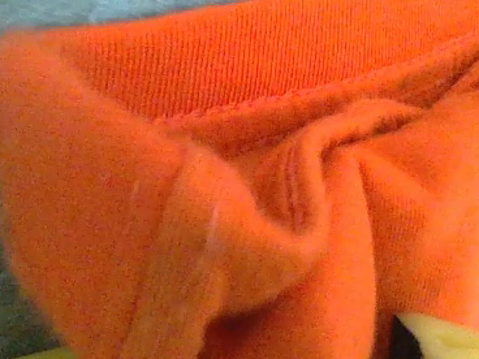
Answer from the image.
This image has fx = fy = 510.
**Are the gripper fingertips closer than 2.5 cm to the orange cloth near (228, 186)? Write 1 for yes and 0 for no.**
0

